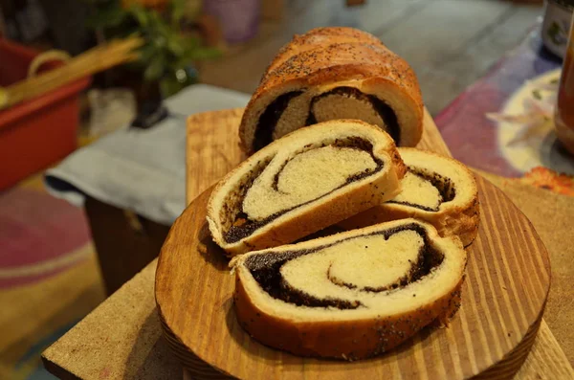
**Question:** Okay, and how long is the sliced poppy seed roll at <350, 290> (meters)? Leave out the unit.
**Answer:** 0.120

**Question:** So how far away from us is the sliced poppy seed roll at <350, 290> in this picture (meters)? Leave out the unit.
**Answer:** 0.478

